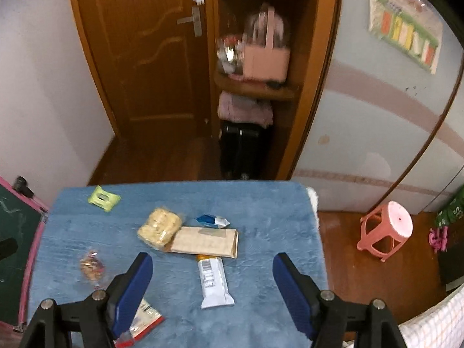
Guess the length of the flat tan paper-wrapped slab at 205,243. (in m) Digits only.
Answer:
0.118
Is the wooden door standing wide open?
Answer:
No, the door looks closed.
distance camera the lime-green soft packet at 103,199
(in m) Digits only.
Answer:
0.413
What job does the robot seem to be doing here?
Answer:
Possibly picking up or sorting small packaged items
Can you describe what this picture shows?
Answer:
Two dark gripper arms reach over a blue cloth-covered surface scattered with small packets and a flat tan piece, in a room with a wooden door, shelves and a pink stool.
